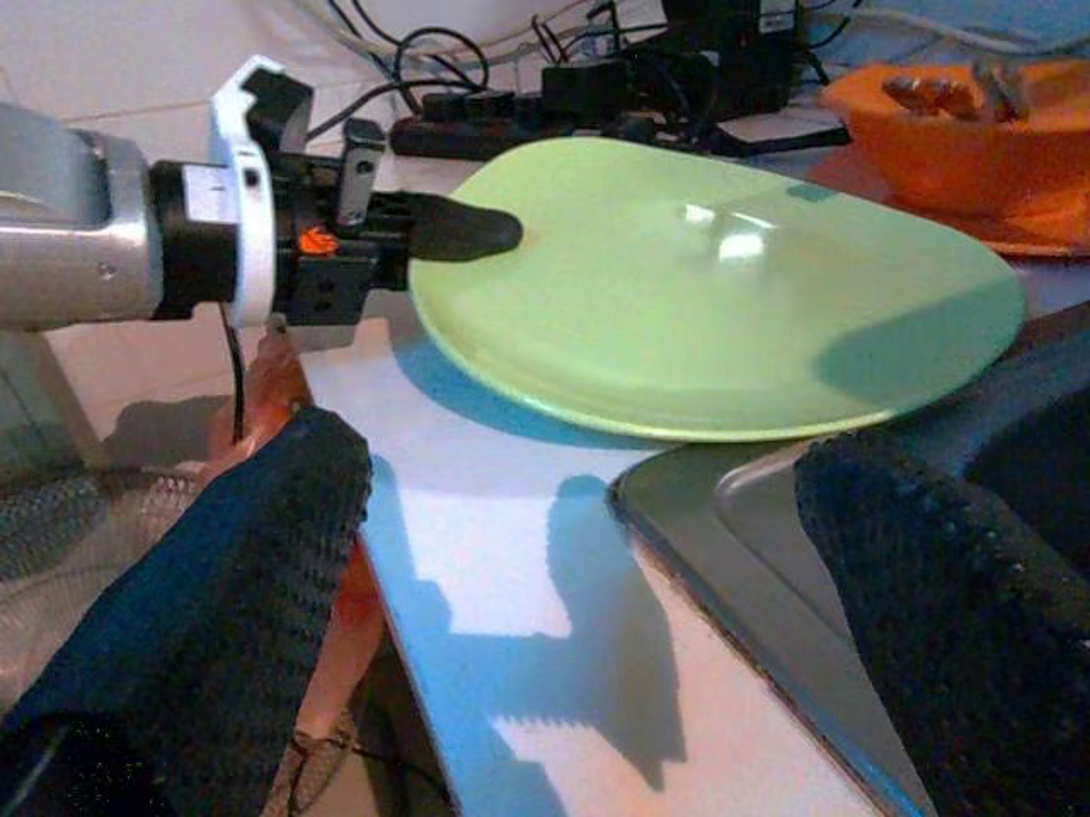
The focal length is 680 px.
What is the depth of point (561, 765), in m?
0.136
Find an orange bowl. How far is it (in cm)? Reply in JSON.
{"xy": [917, 169], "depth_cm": 33.5}
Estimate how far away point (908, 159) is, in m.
0.333
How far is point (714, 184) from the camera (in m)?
0.331
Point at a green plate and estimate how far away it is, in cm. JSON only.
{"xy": [683, 297], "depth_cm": 27.8}
